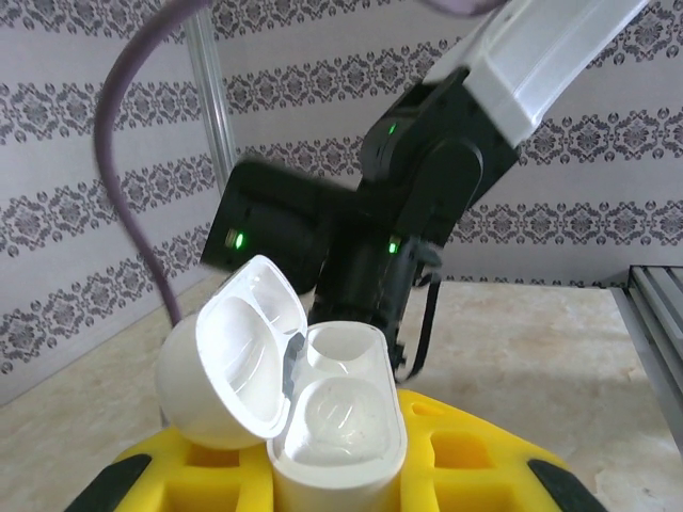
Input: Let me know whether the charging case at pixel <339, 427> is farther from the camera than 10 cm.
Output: No.
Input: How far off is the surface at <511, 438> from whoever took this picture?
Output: 6.9 cm.
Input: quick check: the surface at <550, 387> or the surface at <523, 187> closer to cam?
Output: The surface at <550, 387>.
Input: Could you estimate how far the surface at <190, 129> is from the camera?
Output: 80.2 cm.
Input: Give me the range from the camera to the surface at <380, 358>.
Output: 8.5 cm.
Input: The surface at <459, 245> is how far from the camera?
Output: 75.7 cm.
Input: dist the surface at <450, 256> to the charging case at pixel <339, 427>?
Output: 73.6 cm.
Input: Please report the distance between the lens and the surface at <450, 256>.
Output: 77.0 cm.
